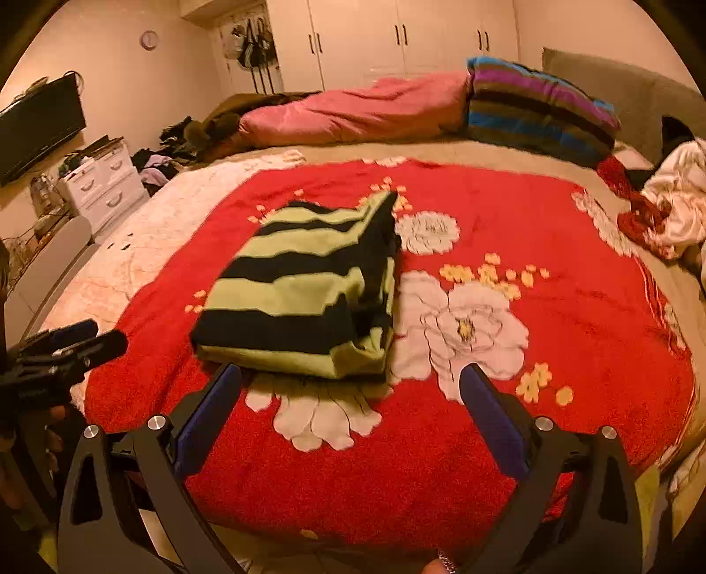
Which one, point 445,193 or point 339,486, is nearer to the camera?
point 339,486

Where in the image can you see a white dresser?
[103,181]

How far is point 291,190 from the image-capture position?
540 millimetres

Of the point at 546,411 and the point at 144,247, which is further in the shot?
the point at 144,247

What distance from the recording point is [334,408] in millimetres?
215

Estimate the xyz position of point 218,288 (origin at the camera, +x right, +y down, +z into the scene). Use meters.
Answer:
(-0.145, -0.003, 0.270)

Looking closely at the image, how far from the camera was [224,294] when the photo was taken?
0.262 meters

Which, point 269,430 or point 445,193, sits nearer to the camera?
point 269,430

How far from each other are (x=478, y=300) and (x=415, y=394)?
13.6 cm

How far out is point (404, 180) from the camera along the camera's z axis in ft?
1.683

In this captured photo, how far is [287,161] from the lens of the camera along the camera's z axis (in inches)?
29.66

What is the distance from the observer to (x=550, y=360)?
0.203 m

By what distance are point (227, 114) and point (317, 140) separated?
47.4cm

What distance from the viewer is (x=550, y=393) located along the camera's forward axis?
180 millimetres

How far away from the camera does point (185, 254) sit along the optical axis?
44.1cm

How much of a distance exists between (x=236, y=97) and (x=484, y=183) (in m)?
1.105

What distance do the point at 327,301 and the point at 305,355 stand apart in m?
0.050

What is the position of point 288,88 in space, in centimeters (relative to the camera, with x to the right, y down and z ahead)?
(-62.3, -199.9, 208.0)
